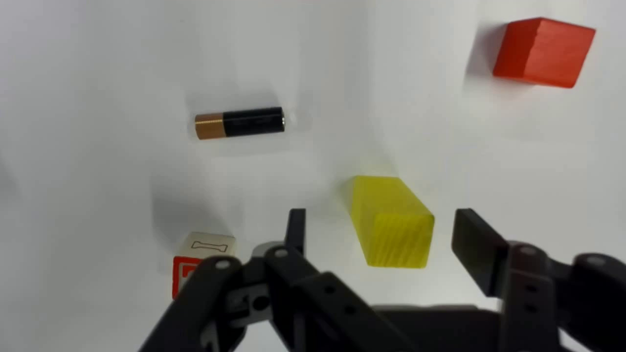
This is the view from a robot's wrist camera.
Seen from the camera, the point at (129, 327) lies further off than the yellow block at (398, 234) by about 8.2cm.
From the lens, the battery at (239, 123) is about 18.7cm away.
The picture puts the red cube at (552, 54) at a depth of 17.0cm.
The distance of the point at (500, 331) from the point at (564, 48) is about 15.1cm.
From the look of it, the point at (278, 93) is 19.5cm from the camera.
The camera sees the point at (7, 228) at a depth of 21.2cm.
